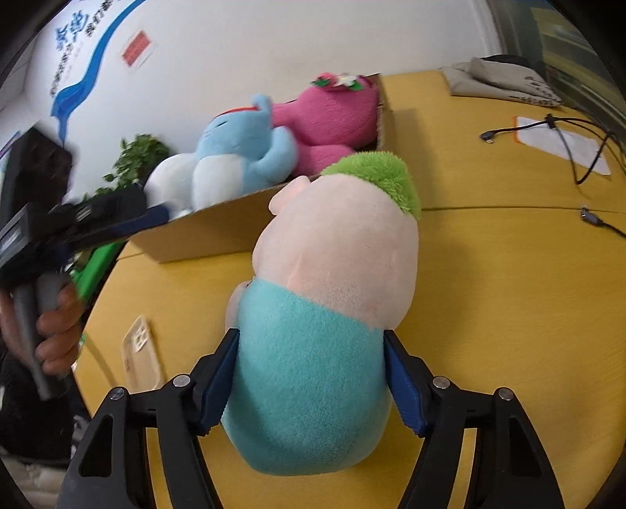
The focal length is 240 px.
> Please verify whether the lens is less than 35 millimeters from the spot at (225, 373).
No.
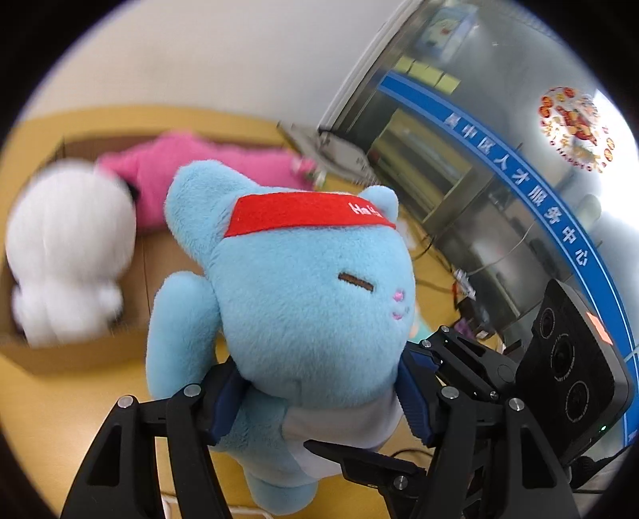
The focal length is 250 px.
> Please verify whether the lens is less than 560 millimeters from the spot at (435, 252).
No.
